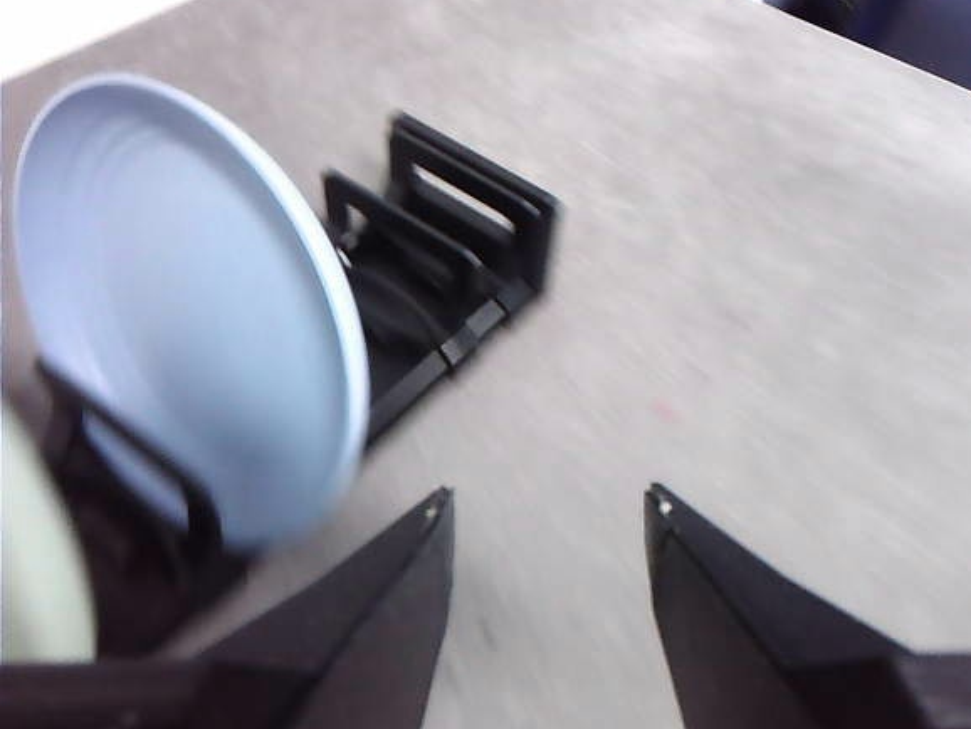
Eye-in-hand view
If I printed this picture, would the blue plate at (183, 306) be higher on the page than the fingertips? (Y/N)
Y.
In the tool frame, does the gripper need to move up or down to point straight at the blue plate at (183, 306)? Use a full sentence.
In the gripper's own frame, the vertical direction toward the blue plate at (183, 306) is down.
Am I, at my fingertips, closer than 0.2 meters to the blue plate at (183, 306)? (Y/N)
N.
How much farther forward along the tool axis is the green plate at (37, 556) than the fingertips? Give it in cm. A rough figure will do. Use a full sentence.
The remaining forward travel before the fingers are even with the green plate at (37, 556) is 6 centimeters.
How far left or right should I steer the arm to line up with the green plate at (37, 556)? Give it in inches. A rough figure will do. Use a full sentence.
The side offset from the fingertips to the green plate at (37, 556) works out to 6 inches left.
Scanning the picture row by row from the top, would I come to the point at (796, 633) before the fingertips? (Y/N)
N.
